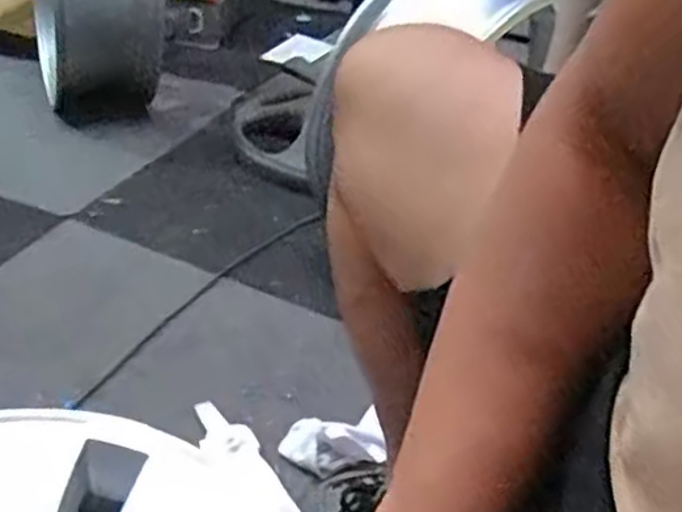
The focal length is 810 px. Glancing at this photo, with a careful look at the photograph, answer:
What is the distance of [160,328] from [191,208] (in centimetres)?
29.6

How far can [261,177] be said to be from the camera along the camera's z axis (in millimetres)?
1332

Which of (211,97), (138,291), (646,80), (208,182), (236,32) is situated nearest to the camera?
(646,80)

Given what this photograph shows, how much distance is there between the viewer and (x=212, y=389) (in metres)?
0.91

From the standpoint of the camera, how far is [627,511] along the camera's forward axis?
31.5 centimetres

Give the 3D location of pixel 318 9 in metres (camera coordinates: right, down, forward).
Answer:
(-0.065, -0.587, 2.050)

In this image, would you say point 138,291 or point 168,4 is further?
point 168,4

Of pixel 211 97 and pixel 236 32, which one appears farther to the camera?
pixel 236 32

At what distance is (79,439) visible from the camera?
0.58 m

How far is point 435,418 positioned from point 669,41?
0.636ft

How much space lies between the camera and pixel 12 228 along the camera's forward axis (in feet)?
3.70

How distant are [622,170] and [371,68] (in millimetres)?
227

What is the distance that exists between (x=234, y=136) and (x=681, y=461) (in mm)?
1231

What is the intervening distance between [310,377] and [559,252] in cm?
59.3

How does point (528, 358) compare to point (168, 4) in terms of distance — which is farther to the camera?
point (168, 4)

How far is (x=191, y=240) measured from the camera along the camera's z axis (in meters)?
1.17

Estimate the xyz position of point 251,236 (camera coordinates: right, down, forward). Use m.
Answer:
(-0.135, -0.028, 1.204)

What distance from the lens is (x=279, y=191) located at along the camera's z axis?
1.30m

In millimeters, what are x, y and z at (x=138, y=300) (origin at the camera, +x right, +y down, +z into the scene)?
(-259, 56, 1006)

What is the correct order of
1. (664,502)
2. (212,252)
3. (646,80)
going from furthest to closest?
(212,252) → (646,80) → (664,502)

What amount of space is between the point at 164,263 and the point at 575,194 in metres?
0.79

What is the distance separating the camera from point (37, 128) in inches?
53.85

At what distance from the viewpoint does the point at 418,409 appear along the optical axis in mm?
413
